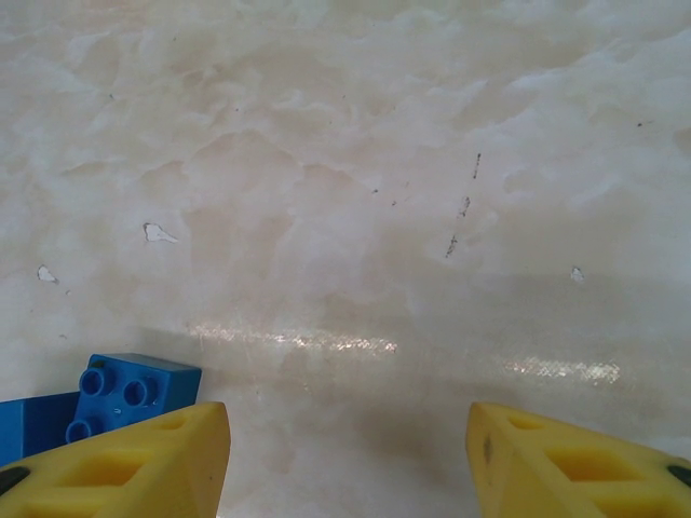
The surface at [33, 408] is 2.9 cm above the floor.
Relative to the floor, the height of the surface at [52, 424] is 2.2 cm.
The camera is 14.4 cm above the floor.
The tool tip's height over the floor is 4.8 cm.
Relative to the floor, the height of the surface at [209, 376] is 0.0 cm.
